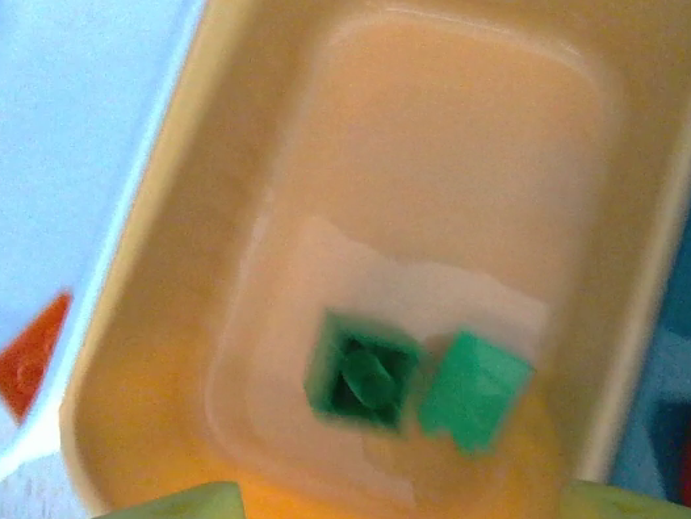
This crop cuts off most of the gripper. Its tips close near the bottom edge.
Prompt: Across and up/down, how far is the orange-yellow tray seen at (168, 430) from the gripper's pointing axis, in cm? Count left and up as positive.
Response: (9.0, -5.8)

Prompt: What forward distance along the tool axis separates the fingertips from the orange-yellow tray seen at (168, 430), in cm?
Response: 9.2

